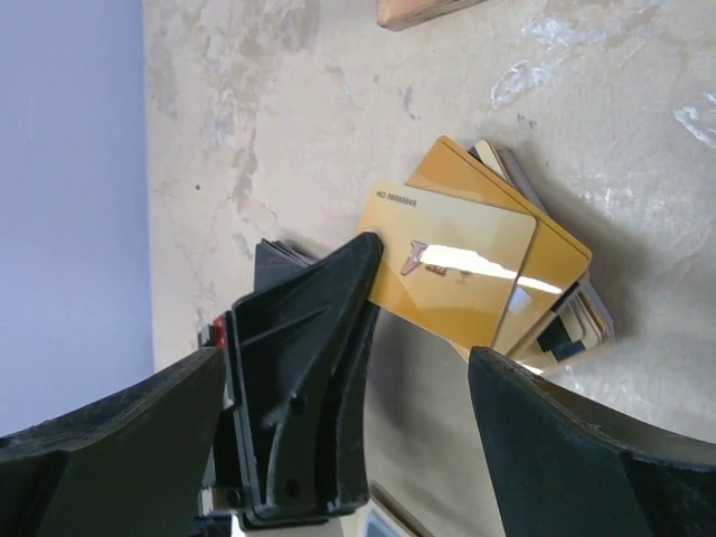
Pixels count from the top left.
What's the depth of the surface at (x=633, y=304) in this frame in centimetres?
17.2
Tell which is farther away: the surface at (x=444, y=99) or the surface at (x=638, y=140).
surface at (x=444, y=99)
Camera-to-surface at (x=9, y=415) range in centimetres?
63.4
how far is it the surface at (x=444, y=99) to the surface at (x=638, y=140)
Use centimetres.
9.2
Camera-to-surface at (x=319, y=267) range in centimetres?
23.1
